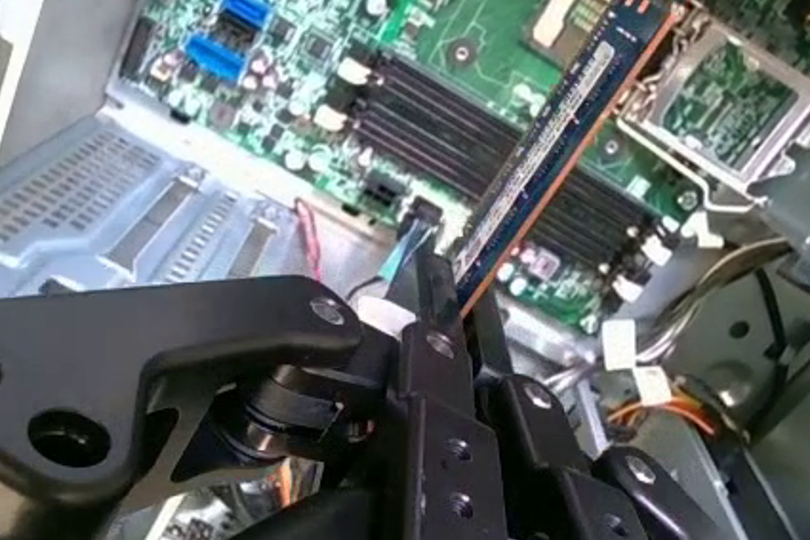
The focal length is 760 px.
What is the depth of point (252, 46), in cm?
30.3
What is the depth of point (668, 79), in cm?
30.0
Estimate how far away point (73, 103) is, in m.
0.29
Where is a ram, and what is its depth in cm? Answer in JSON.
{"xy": [549, 140], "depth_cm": 13.4}
